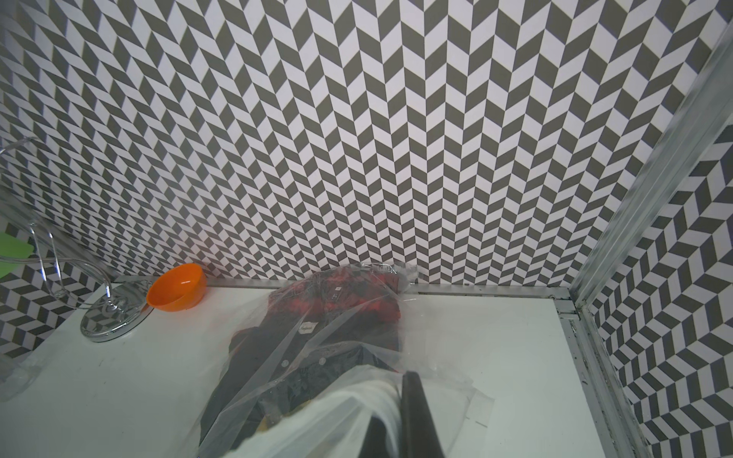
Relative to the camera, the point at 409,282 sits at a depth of 54 cm.
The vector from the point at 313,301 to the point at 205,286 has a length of 31 cm.
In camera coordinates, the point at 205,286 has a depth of 61 cm.
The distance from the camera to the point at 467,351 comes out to 46 cm.
